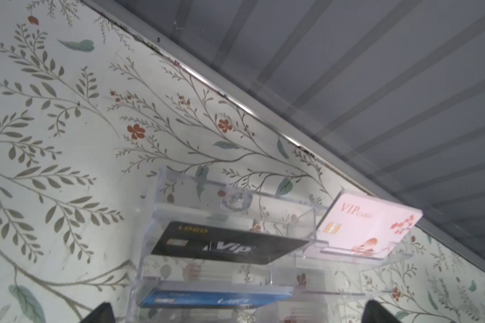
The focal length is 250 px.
Q: Always grabbing the leftmost remaining item in view, which of the black card located at (219, 247) or the pink card located at (366, 227) gets picked second?
(a) the pink card
(b) the black card
A: (a) the pink card
Q: Which piece, right or left, would the pink card located at (366, 227) land in if the picture were sliced top to bottom at a point between the pink card located at (366, 227) and the black card located at (219, 247)?
(a) right
(b) left
A: (a) right
